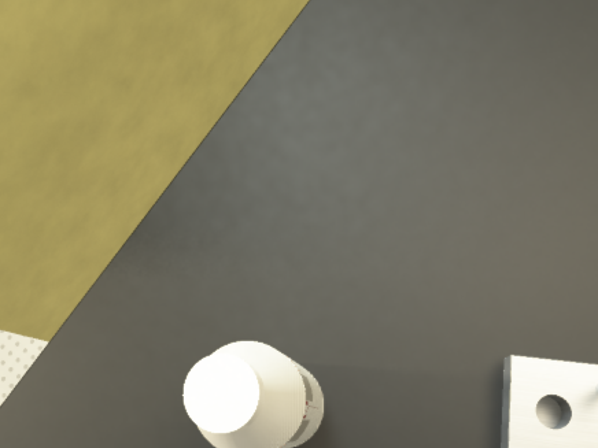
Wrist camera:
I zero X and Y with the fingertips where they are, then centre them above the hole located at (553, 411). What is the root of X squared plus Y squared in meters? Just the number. 0.112
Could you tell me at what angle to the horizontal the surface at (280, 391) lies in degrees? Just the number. 69
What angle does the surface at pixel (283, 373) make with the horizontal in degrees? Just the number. 69
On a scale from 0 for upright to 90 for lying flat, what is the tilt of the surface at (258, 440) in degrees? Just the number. 21
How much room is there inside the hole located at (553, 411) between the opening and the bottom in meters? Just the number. 0.023
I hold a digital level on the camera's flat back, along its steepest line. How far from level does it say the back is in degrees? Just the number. 17
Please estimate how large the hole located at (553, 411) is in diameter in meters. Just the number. 0.018
